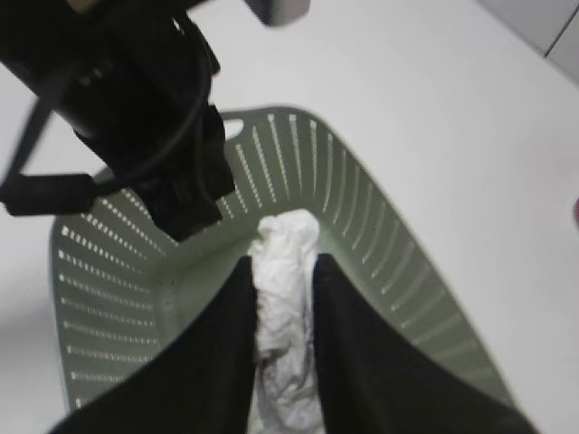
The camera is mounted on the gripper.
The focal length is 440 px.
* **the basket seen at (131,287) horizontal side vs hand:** Left
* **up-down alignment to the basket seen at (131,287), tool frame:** 9.0 cm down
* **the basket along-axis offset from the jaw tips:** 13.2 cm
